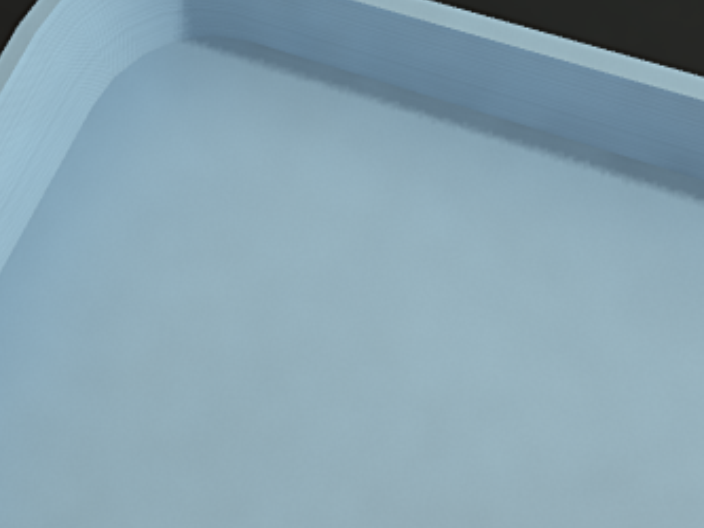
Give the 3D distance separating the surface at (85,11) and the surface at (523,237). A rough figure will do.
4 in
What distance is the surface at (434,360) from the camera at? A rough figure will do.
11 in
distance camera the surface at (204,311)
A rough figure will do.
12 in
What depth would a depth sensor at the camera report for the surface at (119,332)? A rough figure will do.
12 in
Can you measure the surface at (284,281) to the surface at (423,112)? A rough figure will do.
2 in
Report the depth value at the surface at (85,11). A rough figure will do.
12 in
